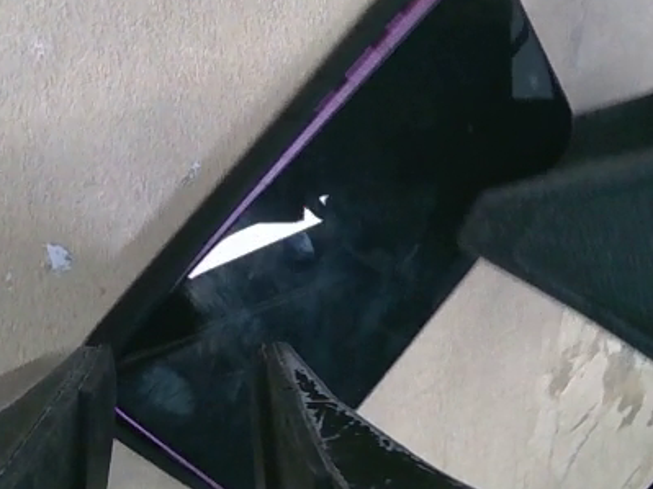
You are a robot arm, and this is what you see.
Depth-wise, point x=377, y=350 or point x=496, y=327: which comes first?
(A) point x=377, y=350 (B) point x=496, y=327
Answer: (A)
Now determine: point x=256, y=326 or point x=629, y=120, which is farther from the camera?
(A) point x=629, y=120 (B) point x=256, y=326
Answer: (A)
Let me know the depth of point x=319, y=336.
(A) 38.6 cm (B) 19.2 cm
Answer: (B)
What's the camera depth reading for point x=251, y=381?
(A) 5.3 cm (B) 12.0 cm (C) 17.9 cm (D) 8.0 cm
Answer: (C)
what is distance between point x=251, y=381 and point x=377, y=350
(A) 4.4 cm (B) 6.9 cm
Answer: (A)
Depth reading at point x=243, y=376?
(A) 37.1 cm (B) 77.5 cm (C) 17.8 cm (D) 161.8 cm
Answer: (C)
